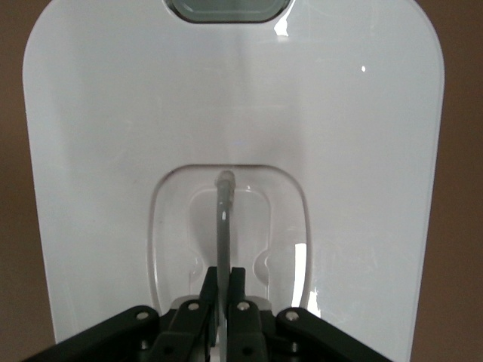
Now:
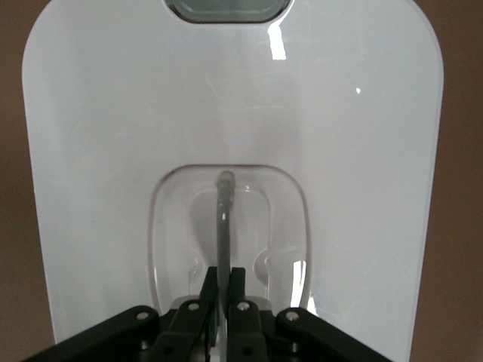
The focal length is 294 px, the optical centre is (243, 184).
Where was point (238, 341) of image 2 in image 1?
on the gripper
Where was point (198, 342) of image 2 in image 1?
on the gripper
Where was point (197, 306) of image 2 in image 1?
on the gripper
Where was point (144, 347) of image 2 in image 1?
on the gripper
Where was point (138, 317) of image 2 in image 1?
on the gripper
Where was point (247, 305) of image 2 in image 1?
on the gripper
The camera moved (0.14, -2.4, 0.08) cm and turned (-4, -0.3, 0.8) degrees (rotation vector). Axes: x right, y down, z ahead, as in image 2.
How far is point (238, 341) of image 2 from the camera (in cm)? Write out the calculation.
Match in image 1: it moves with the camera, so can't triangulate
Depth ≈ 9.0 cm
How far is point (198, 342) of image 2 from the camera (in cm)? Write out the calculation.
Match in image 1: it moves with the camera, so can't triangulate
Depth ≈ 9.8 cm
